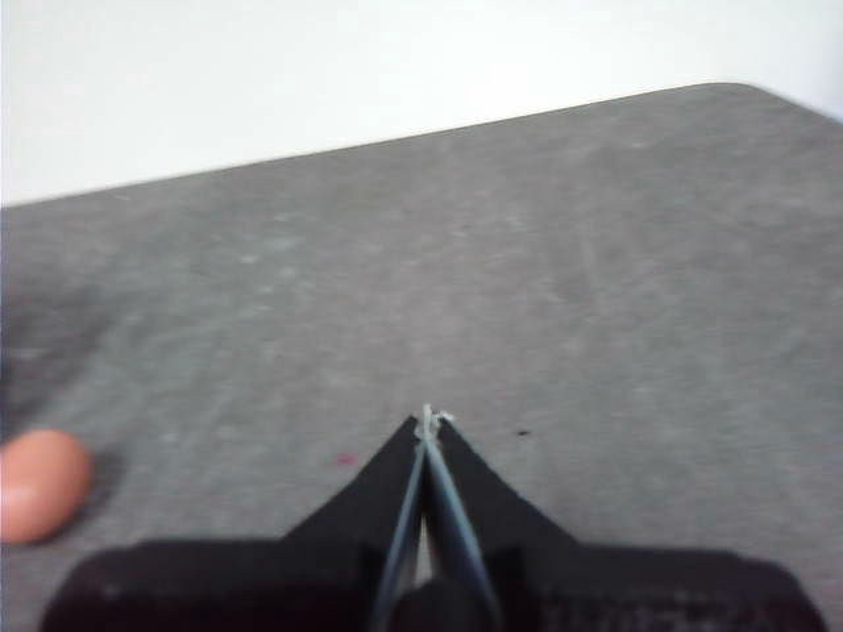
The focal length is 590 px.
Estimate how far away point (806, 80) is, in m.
0.713
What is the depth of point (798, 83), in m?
0.713
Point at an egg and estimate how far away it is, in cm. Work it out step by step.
Location: (40, 486)
Opposite edges: (46, 429), (46, 536)
Span in the image = 536 − 429 = 107 px
True span ≈ 5.1 cm
Distance from the camera = focal length × true span ÷ span in the image = 590 × 5.1 ÷ 107 = 28.1 cm
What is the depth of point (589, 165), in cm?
55.7
